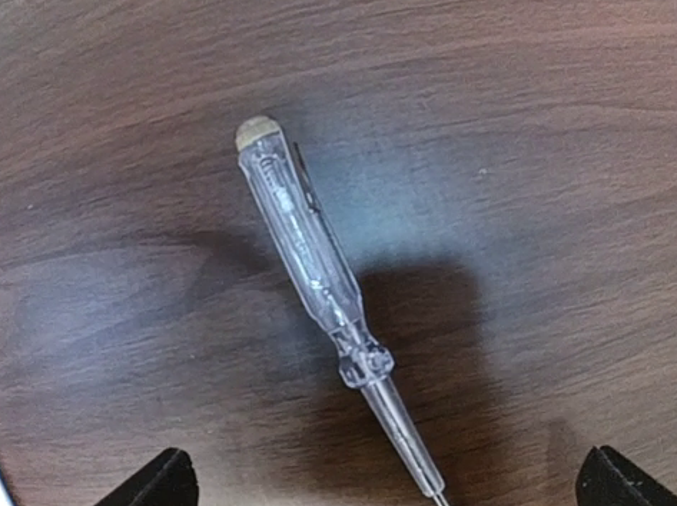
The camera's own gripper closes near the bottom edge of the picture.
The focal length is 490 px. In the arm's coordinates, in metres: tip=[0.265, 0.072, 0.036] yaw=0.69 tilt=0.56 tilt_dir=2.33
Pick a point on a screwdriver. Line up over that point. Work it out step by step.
Screwdriver: pixel (308, 247)
Spot straight below the gripper: (392, 448)
Gap right in the image ≈ -0.020 m
Gap up in the image ≈ 0.053 m
Image right, in the arm's axes = (cos(yaw), sin(yaw)) = (cos(0.69), sin(0.69)) = (0.771, 0.637)
Image up, in the arm's axes = (-sin(yaw), cos(yaw)) = (-0.637, 0.771)
Move = gap right × image right + gap up × image up = -0.020 × (0.771, 0.637) + 0.053 × (-0.637, 0.771) = (-0.049, 0.028) m
Goal = tip + move = (0.265, 0.072) + (-0.049, 0.028) = (0.216, 0.100) m
Distance to move = √((-0.049)² + 0.028²) = 0.056 m
Already lined up (within 0.02 m)? 0.056 ≥ 0.02, so no
